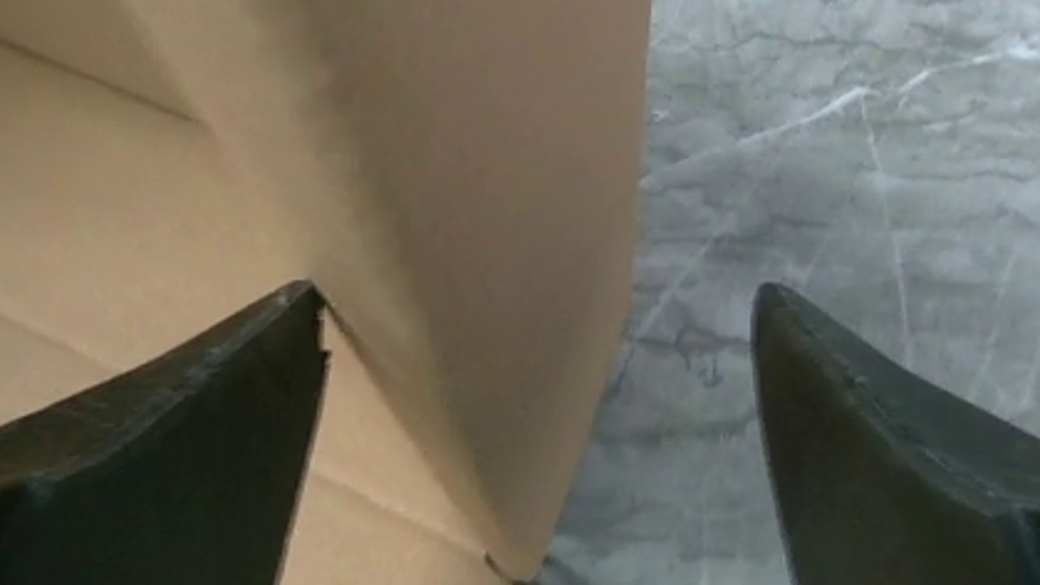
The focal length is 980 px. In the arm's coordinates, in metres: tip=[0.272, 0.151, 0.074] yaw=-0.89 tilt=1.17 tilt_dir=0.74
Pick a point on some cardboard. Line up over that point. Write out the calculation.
Cardboard: at (115, 68)
Where the gripper would land: (591, 357)
Gap right in the picture: about -0.115 m
Gap up in the picture: about 0.070 m
Picture right, in the arm's axes = (cos(yaw), sin(yaw)) = (cos(-0.89), sin(-0.89)) = (0.629, -0.777)
Picture up, in the arm's axes = (-sin(yaw), cos(yaw)) = (0.777, 0.629)
Move = gap right * picture right + gap up * picture up = -0.115 * (0.629, -0.777) + 0.070 * (0.777, 0.629) = (-0.018, 0.133) m
New position = tip + move = (0.272, 0.151) + (-0.018, 0.133) = (0.254, 0.284) m
Distance to move = sqrt((-0.018)^2 + 0.133^2) = 0.134 m
Lined up already (within 0.02 m)? 0.134 >= 0.02, so no
